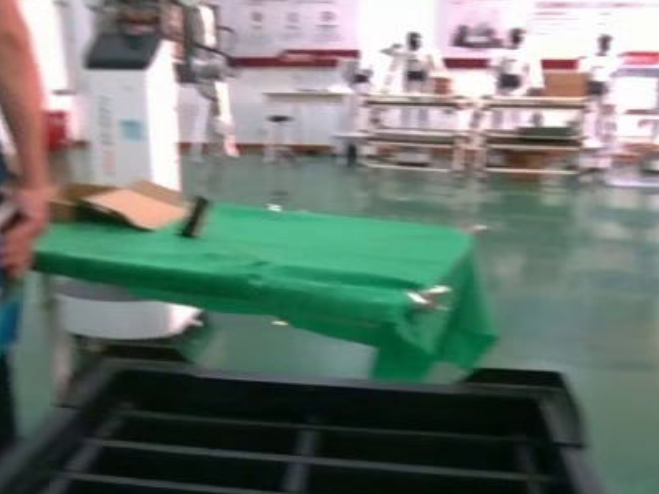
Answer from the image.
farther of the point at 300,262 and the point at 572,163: The point at 572,163.
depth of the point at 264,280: 1.13 m.
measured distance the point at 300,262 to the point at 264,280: 0.10 m.
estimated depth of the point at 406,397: 0.46 m.
